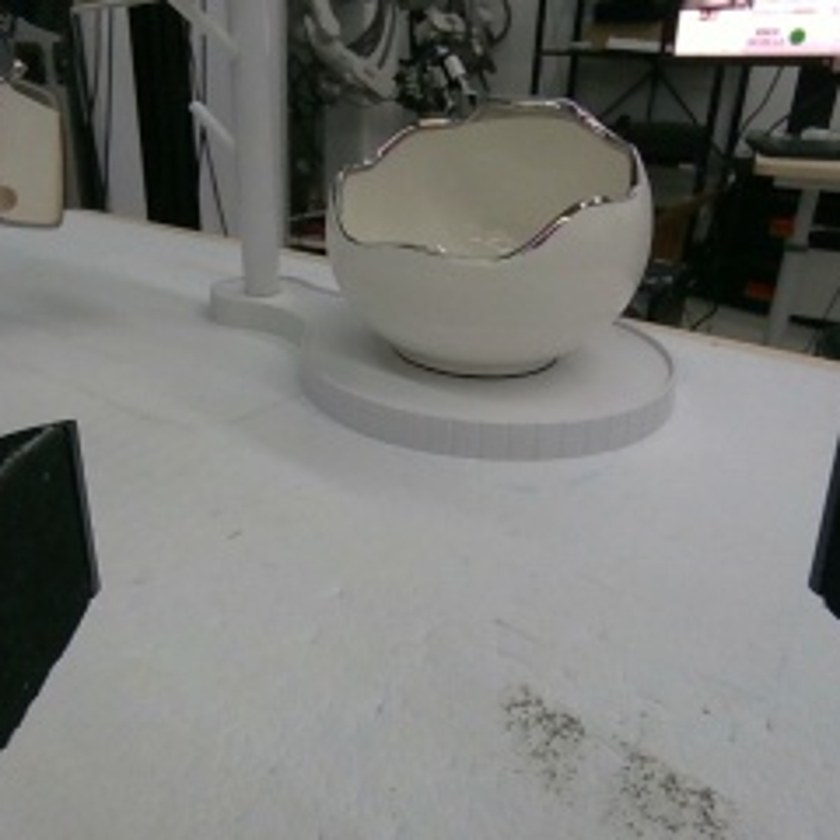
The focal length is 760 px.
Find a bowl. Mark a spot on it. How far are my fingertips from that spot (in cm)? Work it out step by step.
Where the fingertips would meet: pixel (430, 463), depth: about 11.2 cm
Bowl: pixel (491, 218), depth: about 36.2 cm
Forward = object depth - fingertip depth = 36.2 - 11.2 = 25.0 cm
Right of the fingertips: about 4.9 cm
Down from the fingertips: about -10.2 cm
Straight-line distance = sqrt(forward^2 + right^2 + down^2) = sqrt(25.0^2 + 4.9^2 + (-10.2)^2) = 27.4 cm
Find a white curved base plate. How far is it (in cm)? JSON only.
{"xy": [565, 411], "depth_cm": 28.8}
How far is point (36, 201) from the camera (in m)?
0.363
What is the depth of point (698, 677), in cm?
18.3
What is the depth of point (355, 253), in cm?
29.5
